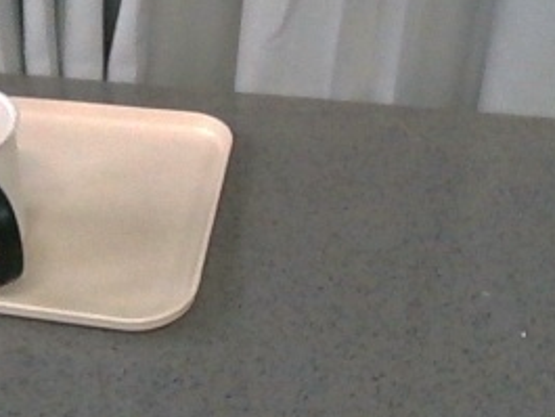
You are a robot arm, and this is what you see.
Query: Distance of point (457, 323) from the lens? No need to be exact. Tell me briefly.
Result: Maybe 19 in.
Query: From the camera, how far is point (292, 317)? No need to be exact. Tell me briefly.
Result: It's roughly 18 in from the lens.
Query: What distance is point (277, 49) from the camera at? No need to be exact. Tell me briefly.
Result: Depth: 25 in.
Query: Which one is more distant from the lens: point (179, 415) or point (489, 231)? Tell me briefly.
Result: The farther one is point (489, 231).
Query: How far apart are point (292, 317) and point (277, 49) in real space, point to point? No need to be exact. Tell me briefly.
Result: 10 in or so.
Query: Check whether point (271, 411) lies at a greater depth than point (308, 84). (yes/no)
Result: no
